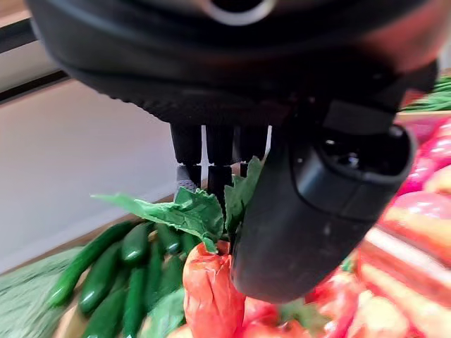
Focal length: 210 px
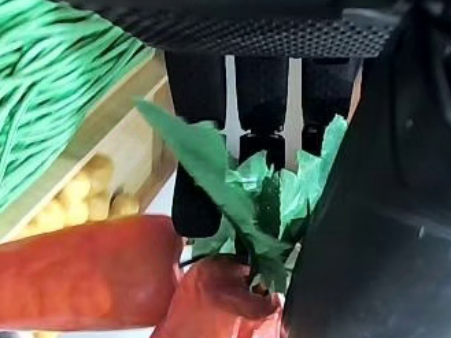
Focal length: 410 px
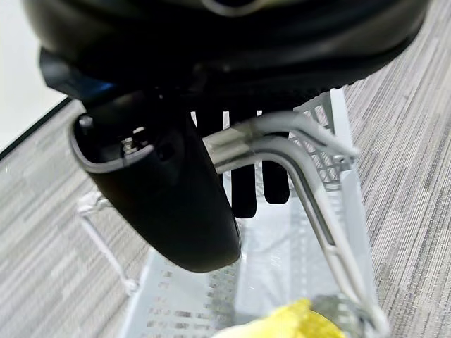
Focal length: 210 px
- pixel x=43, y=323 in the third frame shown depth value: 68 cm
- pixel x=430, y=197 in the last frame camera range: 57 cm
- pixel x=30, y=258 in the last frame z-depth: 87 cm
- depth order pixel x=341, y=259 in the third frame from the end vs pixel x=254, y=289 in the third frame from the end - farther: Pixel x=254, y=289 in the third frame from the end
